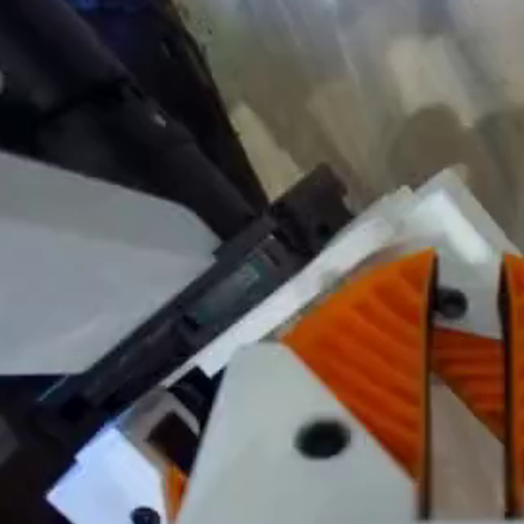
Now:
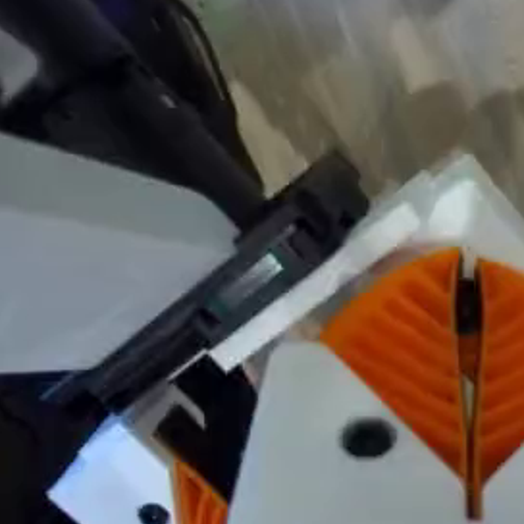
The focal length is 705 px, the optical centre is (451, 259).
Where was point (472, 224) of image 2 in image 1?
[447, 233]
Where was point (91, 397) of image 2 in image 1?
[83, 401]
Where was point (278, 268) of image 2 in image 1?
[256, 276]
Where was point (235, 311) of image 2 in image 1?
[217, 317]
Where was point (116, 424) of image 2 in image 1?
[111, 429]
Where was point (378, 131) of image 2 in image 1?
[378, 152]
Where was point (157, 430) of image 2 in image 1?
[149, 435]
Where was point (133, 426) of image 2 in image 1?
[127, 431]
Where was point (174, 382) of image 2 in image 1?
[169, 389]
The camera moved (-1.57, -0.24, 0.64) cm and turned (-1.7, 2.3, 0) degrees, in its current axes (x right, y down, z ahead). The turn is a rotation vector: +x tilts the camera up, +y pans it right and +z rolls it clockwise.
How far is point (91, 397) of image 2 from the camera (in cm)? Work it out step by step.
Same point in image 1: (83, 401)
Lens distortion: small
With the camera's turn undone = (83, 401) rotated by (1.7, -2.3, 0) degrees = (48, 382)
Parallax in x = 48 - 91 = -43 px
Pixels from centre = 48 - 451 = -403 px
Depth = (focal length × move right - pixels from centre × move ahead) / parallax = (705 × (-1.57) - (-403) × 0.64) / (-43) = (-1106.85 - (-257.92)) / (-43) = -848.93 / (-43) = 19.7 cm
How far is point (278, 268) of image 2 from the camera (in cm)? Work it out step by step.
Same point in image 1: (256, 276)
Lens distortion: small
With the camera's turn undone = (256, 276) rotated by (1.7, -2.3, 0) degrees = (225, 255)
Parallax in x = 225 - 278 = -53 px
Pixels from centre = 225 - 451 = -226 px
Depth = (focal length × move right - pixels from centre × move ahead) / parallax = (705 × (-1.57) - (-226) × 0.64) / (-53) = (-1106.85 - (-144.64)) / (-53) = -962.21 / (-53) = 18.2 cm
